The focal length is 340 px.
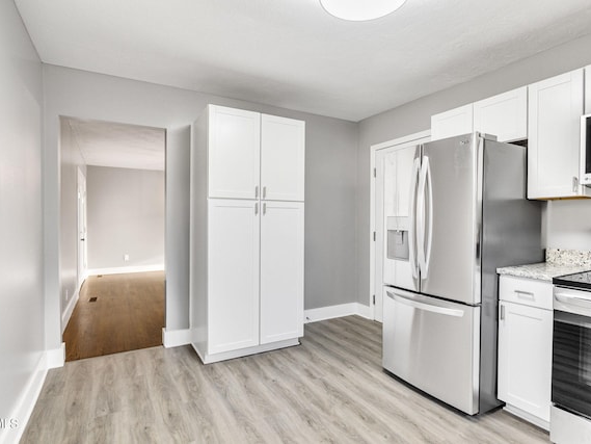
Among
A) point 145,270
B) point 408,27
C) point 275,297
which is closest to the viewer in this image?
point 408,27

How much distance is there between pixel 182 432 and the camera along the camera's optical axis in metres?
2.04

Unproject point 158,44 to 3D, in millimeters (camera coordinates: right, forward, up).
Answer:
(-1029, 2562, 1332)

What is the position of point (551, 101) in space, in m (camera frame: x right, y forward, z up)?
(1.70, 2.27, 0.80)

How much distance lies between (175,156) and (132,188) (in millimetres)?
5547

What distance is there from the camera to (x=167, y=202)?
11.1 ft

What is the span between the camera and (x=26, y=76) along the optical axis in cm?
234

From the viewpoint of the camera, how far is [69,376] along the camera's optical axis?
8.92 feet

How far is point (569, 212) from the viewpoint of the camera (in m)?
2.44

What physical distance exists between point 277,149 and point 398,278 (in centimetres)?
158

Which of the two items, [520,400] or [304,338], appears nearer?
[520,400]

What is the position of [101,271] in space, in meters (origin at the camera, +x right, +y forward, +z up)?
(-4.47, 7.86, -1.14)

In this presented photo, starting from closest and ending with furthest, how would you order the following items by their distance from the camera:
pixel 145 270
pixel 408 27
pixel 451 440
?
pixel 451 440 → pixel 408 27 → pixel 145 270

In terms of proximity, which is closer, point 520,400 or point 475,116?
point 520,400

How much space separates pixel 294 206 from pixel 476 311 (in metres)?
1.78

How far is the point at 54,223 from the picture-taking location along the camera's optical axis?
2934 mm

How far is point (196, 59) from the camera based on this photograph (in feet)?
9.20

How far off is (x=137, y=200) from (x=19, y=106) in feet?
21.3

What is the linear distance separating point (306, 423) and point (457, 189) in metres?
1.78

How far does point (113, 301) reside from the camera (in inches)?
210

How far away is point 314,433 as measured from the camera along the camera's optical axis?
2.03 meters

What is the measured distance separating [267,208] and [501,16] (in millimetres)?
2212

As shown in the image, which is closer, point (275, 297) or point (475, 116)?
point (475, 116)
